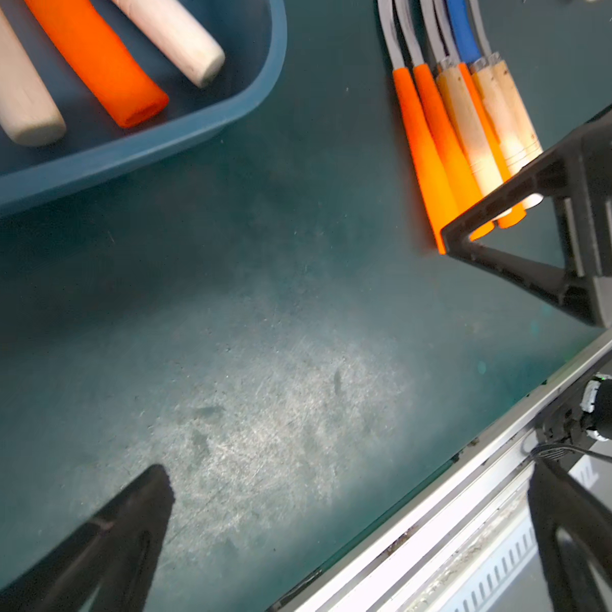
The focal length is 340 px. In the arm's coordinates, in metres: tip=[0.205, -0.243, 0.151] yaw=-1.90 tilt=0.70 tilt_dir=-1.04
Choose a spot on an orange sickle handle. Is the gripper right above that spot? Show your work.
Orange sickle handle: pixel (85, 39)
Where the gripper would land: (234, 391)
Offset right in the image ≈ -0.077 m
Offset up in the image ≈ 0.176 m
Image right, in the arm's axes = (cos(yaw), sin(yaw)) = (cos(-1.90), sin(-1.90)) = (-0.323, -0.946)
Image up, in the arm's axes = (-sin(yaw), cos(yaw)) = (0.946, -0.323)
Move = offset right · image right + offset up · image up = -0.077 · (-0.323, -0.946) + 0.176 · (0.946, -0.323) = (0.191, 0.016) m
New position = tip + move = (0.205, -0.243) + (0.191, 0.016) = (0.396, -0.227) m
Length of the move = √(0.191² + 0.016²) = 0.192 m
Lined up (within 0.02 m)? 0.192 ≥ 0.02, so no
